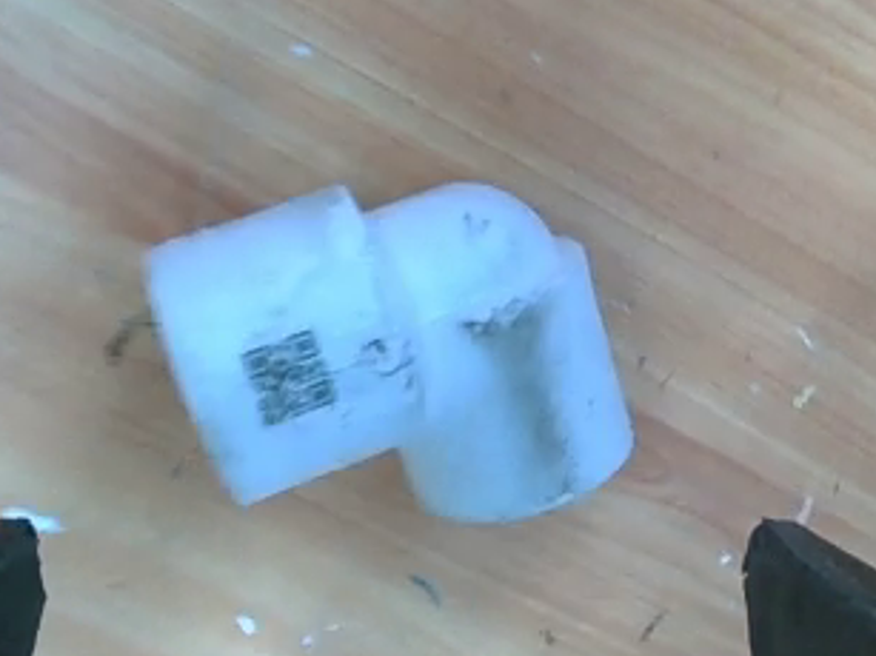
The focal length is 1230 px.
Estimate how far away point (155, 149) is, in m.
0.179
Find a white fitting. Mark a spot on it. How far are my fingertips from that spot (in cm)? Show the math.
Where the fingertips would meet: pixel (387, 556), depth ≈ 14.9 cm
White fitting: pixel (375, 332), depth ≈ 15.4 cm
Ahead = object depth − fingertip depth = 15.4 − 14.9 = 0.5 cm
Right of the fingertips ≈ -0.2 cm
Down from the fingertips ≈ -2.7 cm
Distance = √(ahead² + right² + down²) = √(0.5² + (-0.2)² + (-2.7)²) = 2.8 cm
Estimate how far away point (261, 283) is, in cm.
15.4
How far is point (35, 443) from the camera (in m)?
0.188
